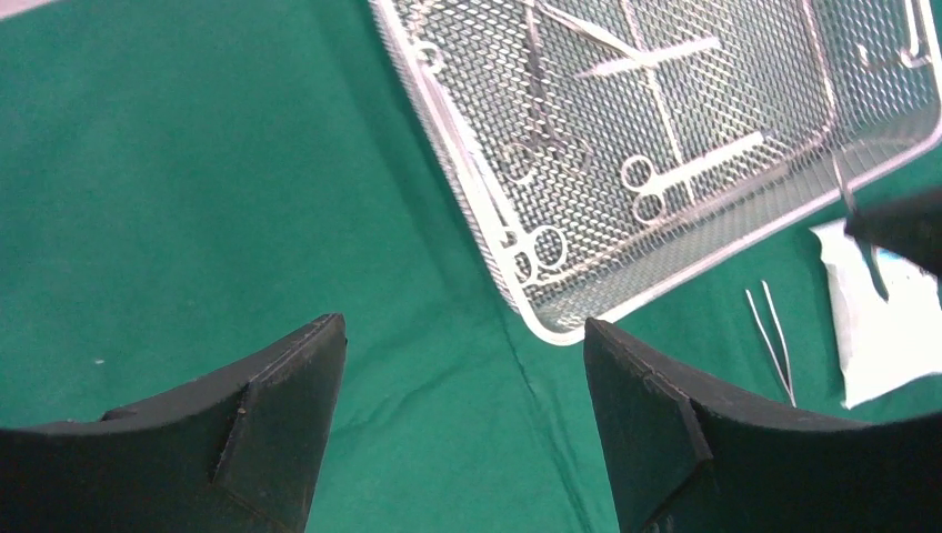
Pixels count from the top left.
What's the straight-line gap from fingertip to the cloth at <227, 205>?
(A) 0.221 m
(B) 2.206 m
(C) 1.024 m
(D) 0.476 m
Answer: (A)
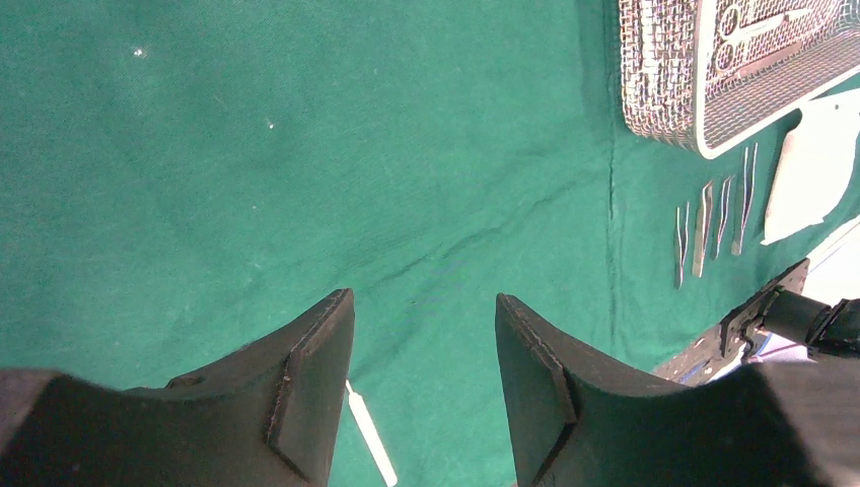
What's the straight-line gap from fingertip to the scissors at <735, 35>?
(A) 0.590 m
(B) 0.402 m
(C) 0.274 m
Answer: (B)
